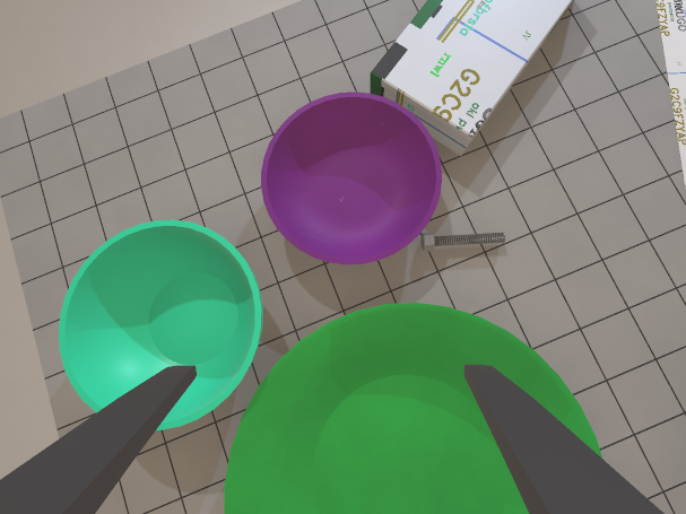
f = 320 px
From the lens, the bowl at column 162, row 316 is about 18.8 centimetres away.
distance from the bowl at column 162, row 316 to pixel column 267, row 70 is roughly 16.4 centimetres
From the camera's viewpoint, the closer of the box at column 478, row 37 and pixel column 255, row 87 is the box at column 478, row 37.
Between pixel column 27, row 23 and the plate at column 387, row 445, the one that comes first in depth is the plate at column 387, row 445.
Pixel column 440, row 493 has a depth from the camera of 16.2 centimetres.
